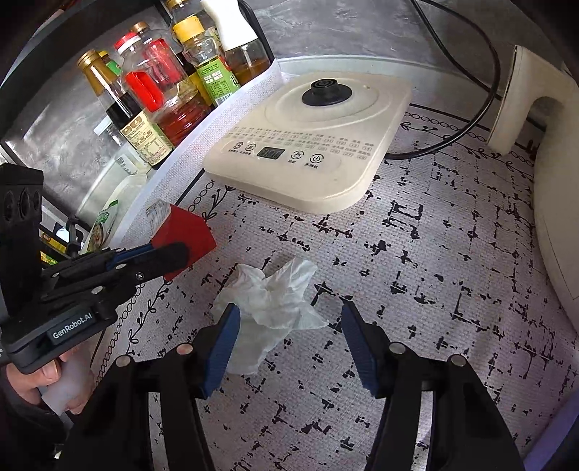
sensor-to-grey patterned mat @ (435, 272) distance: 4.8 inches
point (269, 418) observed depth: 4.3 inches
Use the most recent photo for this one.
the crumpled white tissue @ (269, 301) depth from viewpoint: 5.1 inches
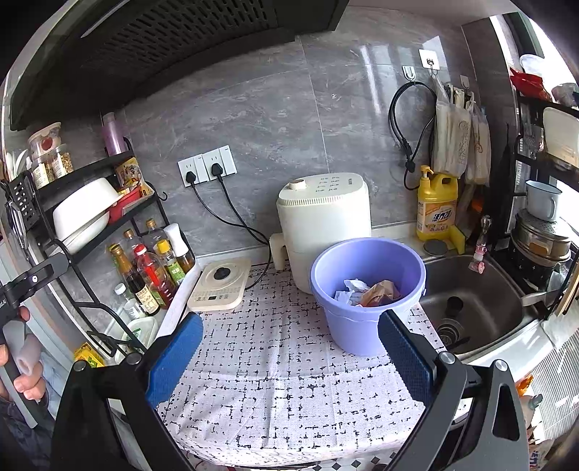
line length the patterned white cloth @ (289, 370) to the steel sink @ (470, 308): 23.1 inches
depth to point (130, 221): 26.1 inches
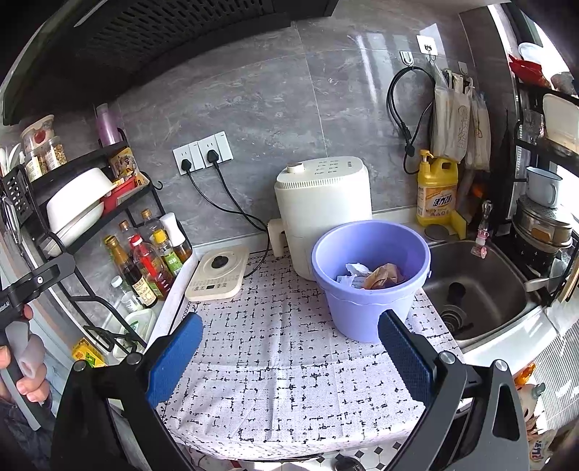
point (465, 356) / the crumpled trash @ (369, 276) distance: 9.8 inches
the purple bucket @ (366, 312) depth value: 11.7 inches
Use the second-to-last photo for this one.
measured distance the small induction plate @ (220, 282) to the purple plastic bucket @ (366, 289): 16.7 inches
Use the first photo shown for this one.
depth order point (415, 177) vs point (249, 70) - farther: Point (249, 70)
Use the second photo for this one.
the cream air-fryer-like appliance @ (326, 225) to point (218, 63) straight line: 21.2 inches
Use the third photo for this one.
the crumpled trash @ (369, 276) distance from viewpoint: 14.3 inches
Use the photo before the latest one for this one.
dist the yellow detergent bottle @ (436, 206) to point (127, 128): 39.9 inches
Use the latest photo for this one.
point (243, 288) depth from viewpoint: 23.1 inches
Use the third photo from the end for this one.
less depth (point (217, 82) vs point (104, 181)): Point (217, 82)
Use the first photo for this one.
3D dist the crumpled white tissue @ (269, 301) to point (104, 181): 16.0 inches
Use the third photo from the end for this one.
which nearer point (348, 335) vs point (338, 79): Point (348, 335)
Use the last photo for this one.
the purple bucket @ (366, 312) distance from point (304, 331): 7.0 inches
